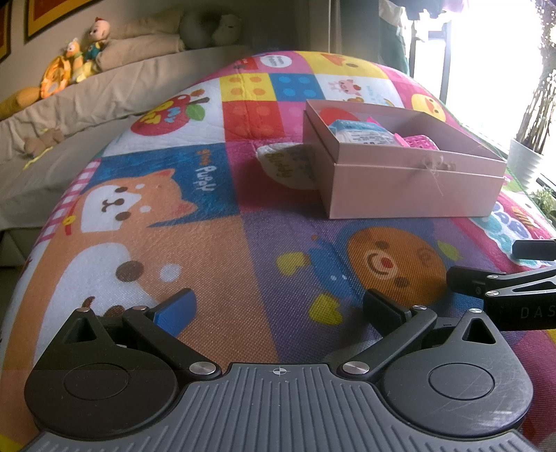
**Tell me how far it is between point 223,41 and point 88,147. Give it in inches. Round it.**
30 inches

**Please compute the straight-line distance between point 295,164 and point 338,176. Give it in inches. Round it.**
5 inches

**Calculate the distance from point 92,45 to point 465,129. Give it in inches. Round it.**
67 inches

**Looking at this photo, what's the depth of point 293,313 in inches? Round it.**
6 inches

